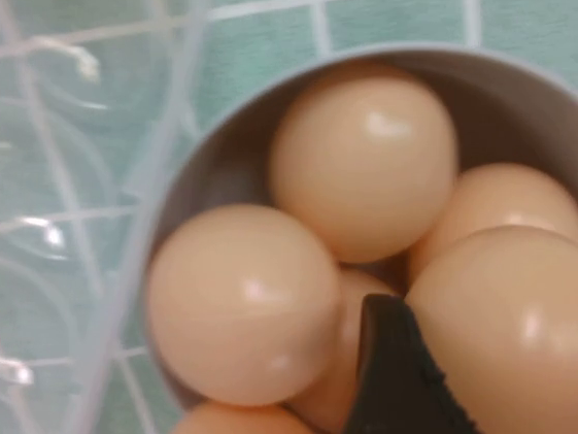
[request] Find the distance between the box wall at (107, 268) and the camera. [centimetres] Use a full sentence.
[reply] Looking through the camera, the box wall at (107, 268) is about 18.8 centimetres away.
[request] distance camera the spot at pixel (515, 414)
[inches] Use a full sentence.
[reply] The spot at pixel (515, 414) sits 4.0 inches from the camera.
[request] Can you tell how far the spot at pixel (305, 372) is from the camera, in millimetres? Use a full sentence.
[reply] The z-distance from the camera to the spot at pixel (305, 372) is 129 millimetres.
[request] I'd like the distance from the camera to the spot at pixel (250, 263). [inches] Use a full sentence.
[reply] The z-distance from the camera to the spot at pixel (250, 263) is 5.0 inches.
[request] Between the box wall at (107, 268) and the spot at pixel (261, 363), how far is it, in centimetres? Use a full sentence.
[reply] The 3D distance between the spot at pixel (261, 363) and the box wall at (107, 268) comes to 8.1 centimetres.
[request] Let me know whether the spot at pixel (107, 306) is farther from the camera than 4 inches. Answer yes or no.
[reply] Yes.
